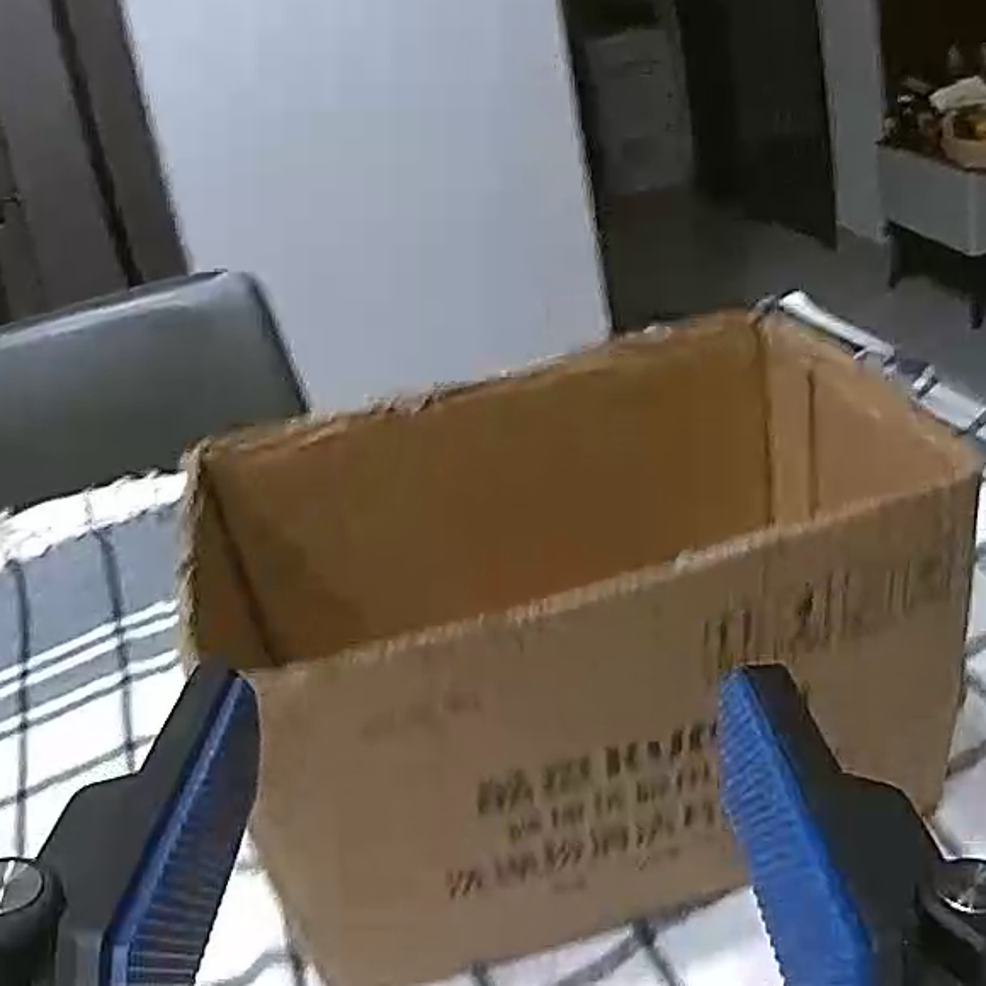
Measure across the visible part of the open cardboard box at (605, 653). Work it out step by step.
Physical size ≈ 20.7 cm
Opposite edges: (533, 365), (670, 913)
Apparent size = √((670 - 533)² + (913 - 365)²) = 565 px
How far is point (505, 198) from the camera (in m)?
1.526
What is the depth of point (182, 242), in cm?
142.1
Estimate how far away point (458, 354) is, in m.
1.603
